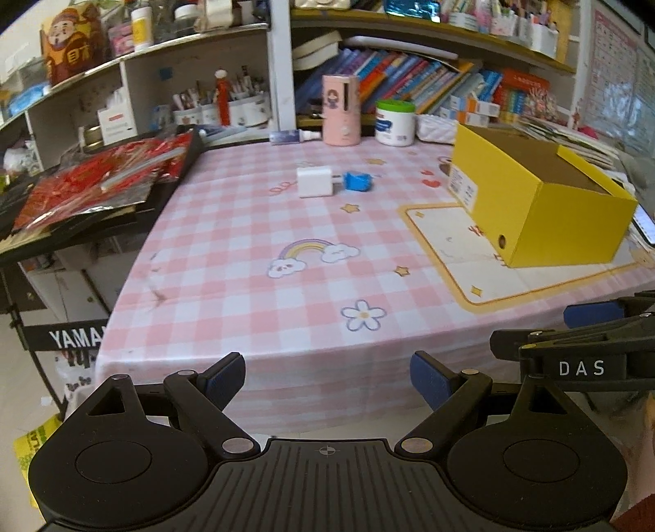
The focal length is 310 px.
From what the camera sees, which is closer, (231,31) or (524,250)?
(524,250)

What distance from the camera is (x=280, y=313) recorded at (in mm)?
281

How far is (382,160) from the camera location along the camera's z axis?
1.860 ft

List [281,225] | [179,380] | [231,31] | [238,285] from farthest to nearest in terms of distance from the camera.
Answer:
[231,31] → [281,225] → [238,285] → [179,380]

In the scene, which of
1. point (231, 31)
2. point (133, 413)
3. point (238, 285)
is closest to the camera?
point (133, 413)

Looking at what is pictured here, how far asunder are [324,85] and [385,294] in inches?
20.00

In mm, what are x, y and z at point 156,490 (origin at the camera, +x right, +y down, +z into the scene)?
(-33, 39, 41)

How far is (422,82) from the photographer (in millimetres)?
683

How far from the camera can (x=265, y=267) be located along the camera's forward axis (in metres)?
0.329

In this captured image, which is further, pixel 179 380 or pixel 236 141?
pixel 236 141

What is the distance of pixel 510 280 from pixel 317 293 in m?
0.221

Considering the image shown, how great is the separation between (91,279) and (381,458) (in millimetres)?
1253

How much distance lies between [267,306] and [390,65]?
2.400 ft

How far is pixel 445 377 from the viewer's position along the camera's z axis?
0.103 m

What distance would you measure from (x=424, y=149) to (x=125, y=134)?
79.5 centimetres

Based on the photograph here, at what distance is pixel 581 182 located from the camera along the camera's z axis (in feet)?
1.228

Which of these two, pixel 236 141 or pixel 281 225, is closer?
pixel 281 225

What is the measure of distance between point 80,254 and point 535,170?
131.9 cm

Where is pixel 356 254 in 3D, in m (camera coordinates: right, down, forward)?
(0.031, -0.031, 0.344)

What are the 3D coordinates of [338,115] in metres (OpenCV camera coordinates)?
(0.020, -0.355, 0.585)

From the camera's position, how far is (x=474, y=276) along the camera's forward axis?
0.316 meters

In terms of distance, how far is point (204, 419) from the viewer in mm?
69

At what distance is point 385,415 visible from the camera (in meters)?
0.309
